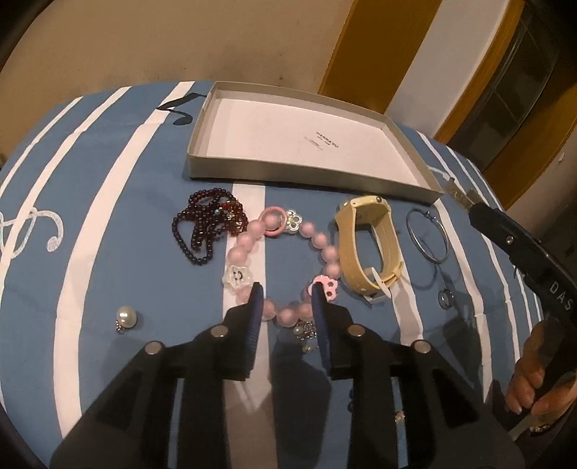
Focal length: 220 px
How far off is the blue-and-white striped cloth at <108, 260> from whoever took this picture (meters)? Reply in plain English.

Approximately 0.122 meters.

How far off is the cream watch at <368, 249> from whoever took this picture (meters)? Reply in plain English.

Approximately 0.187 meters.

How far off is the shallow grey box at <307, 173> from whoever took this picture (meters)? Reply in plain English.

Approximately 0.190 meters.

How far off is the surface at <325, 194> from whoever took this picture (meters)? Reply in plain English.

Approximately 0.207 meters.

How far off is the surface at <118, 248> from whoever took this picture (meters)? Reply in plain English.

Approximately 0.129 meters.

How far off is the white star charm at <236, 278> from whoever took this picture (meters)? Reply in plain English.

Approximately 0.139 meters.

